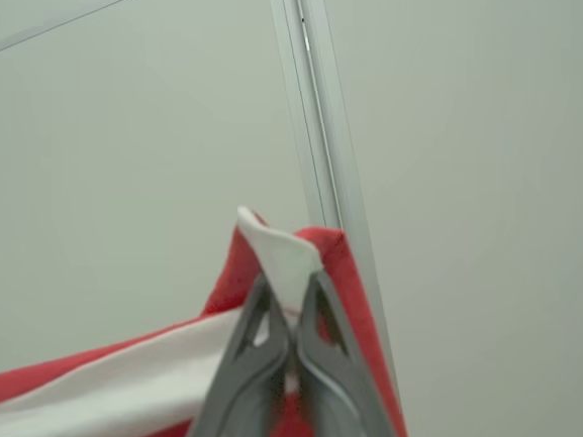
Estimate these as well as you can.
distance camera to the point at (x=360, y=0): 68.0 centimeters
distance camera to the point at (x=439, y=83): 62.8 centimeters
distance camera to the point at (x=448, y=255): 59.8 centimeters
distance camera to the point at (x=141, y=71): 78.4 centimeters
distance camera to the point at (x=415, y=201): 62.0 centimeters
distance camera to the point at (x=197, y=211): 72.4 centimeters
